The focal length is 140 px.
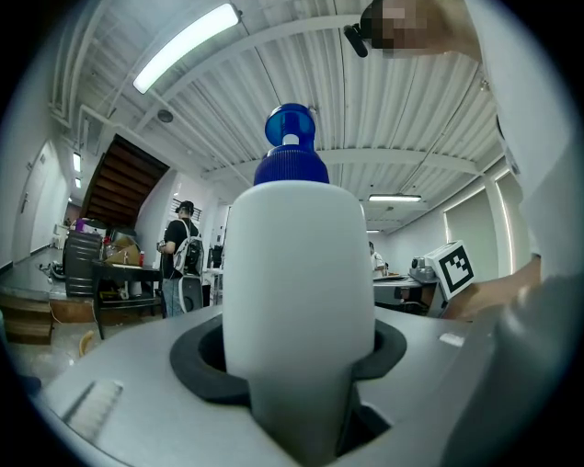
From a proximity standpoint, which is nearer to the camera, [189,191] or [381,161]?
[381,161]

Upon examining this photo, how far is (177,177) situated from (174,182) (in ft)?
0.425

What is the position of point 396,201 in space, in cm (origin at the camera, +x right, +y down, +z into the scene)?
(284.6, -85.7, 319.6)

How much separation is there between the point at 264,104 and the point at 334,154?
120.7 cm

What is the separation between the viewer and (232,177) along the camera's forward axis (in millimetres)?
2855

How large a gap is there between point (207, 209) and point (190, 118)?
185.6 centimetres

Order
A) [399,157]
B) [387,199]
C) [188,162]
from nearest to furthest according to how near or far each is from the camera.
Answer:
[399,157], [188,162], [387,199]

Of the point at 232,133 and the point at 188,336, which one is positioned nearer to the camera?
the point at 188,336

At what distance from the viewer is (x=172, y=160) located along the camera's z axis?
5.845ft

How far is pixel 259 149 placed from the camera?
79.52 inches

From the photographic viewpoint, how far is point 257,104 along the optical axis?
1.235m

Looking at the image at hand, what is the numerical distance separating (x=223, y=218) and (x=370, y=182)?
8.377 m

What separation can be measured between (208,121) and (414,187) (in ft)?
13.430

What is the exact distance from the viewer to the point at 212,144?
186.2cm

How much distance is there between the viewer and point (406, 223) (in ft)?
13.193

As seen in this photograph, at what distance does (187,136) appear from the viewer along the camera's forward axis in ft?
5.256

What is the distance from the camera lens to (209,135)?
65.18 inches

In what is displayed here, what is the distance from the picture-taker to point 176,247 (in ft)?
4.035

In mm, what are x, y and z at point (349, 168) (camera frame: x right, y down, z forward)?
(1054, -1200, 2320)

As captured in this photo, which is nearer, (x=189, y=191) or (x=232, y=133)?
(x=232, y=133)

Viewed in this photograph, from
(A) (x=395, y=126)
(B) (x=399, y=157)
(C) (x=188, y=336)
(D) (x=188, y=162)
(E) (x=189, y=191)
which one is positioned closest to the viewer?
(C) (x=188, y=336)

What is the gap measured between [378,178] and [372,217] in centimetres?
214.0

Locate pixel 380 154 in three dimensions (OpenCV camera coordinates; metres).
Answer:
(1.327, -1.182, 1.712)
